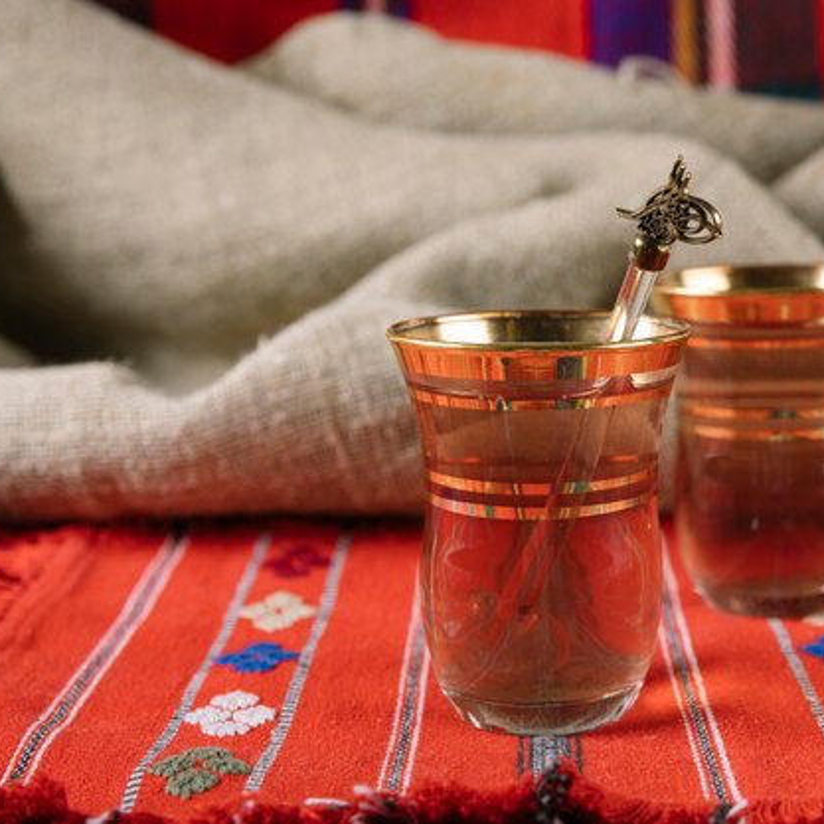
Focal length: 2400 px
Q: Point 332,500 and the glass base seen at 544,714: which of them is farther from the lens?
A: point 332,500
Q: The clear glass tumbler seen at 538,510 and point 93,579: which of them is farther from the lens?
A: point 93,579
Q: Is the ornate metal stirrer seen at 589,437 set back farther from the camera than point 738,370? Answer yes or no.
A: no
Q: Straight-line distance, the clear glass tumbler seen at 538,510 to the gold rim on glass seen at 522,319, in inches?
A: around 1.9 in
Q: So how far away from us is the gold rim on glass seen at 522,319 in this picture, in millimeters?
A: around 522 mm
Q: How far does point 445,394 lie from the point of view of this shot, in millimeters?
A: around 493 mm
